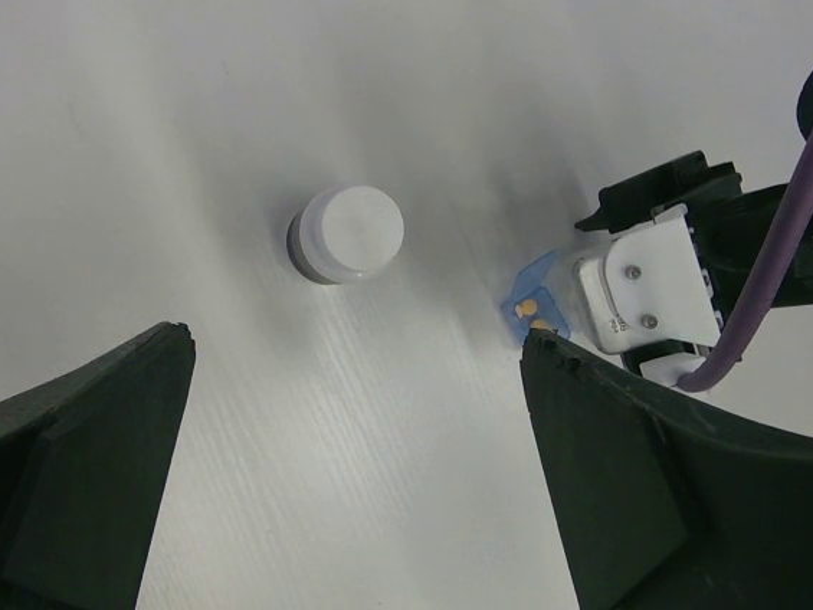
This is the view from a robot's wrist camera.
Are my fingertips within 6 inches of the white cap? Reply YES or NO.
YES
